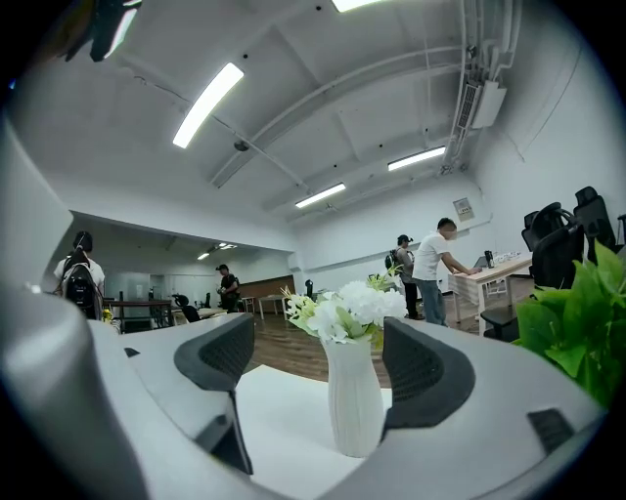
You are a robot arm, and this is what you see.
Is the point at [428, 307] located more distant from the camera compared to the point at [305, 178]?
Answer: no
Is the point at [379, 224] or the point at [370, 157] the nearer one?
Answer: The point at [370, 157].
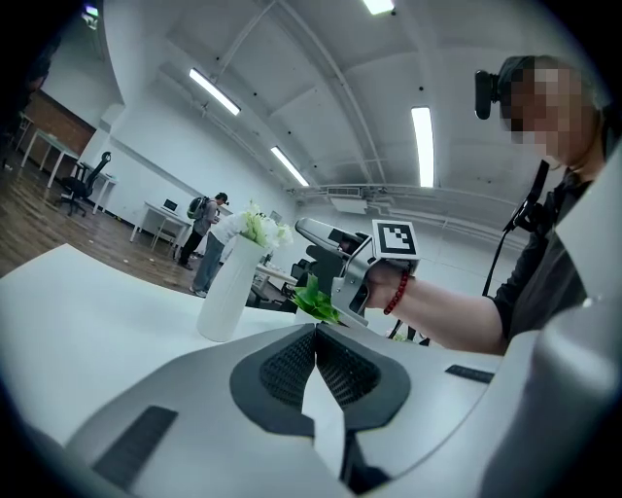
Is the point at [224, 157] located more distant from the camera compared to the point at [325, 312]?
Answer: yes
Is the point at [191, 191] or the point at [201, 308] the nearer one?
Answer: The point at [201, 308].
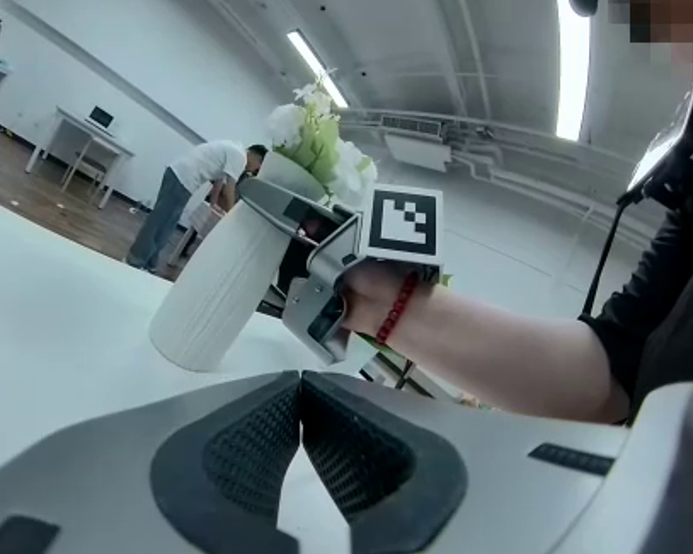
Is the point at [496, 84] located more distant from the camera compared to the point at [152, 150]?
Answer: no
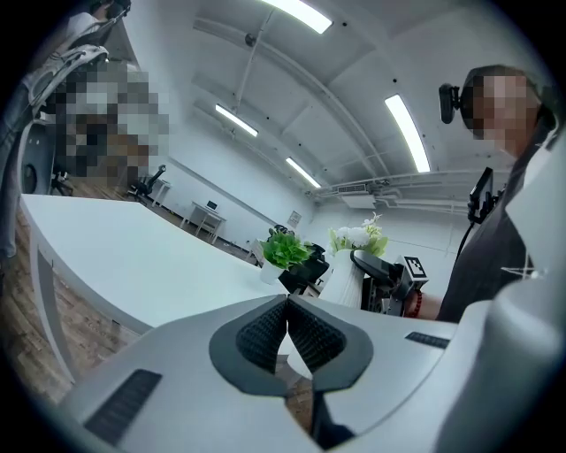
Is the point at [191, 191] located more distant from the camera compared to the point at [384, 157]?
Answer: yes
